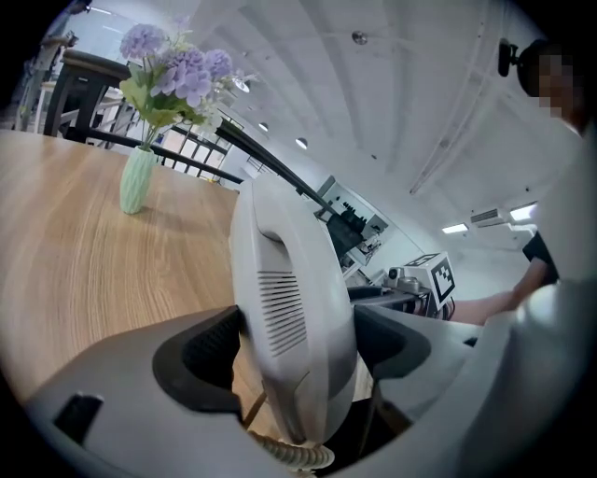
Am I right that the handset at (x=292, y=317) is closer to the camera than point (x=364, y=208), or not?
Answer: yes
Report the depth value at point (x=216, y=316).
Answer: From the viewpoint of this photo, point (x=216, y=316) is 0.081 metres away.
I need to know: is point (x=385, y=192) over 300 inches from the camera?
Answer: no
